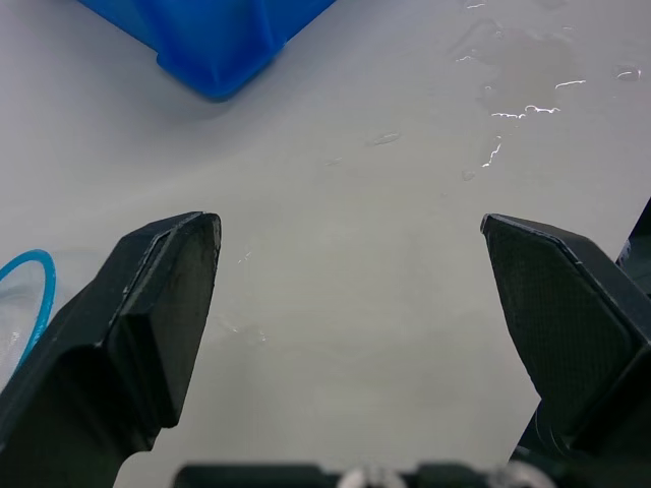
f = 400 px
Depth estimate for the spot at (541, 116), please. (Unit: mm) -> It's roughly 168 mm from the lens.
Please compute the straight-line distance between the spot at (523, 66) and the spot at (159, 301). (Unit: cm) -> I get 19.4 cm.
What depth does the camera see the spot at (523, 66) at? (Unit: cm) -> Depth: 18.4 cm.
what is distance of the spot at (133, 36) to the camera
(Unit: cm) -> The depth is 22.2 cm.
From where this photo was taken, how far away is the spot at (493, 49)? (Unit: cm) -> Roughly 19.1 cm from the viewpoint.
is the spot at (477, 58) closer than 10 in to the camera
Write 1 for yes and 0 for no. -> 1
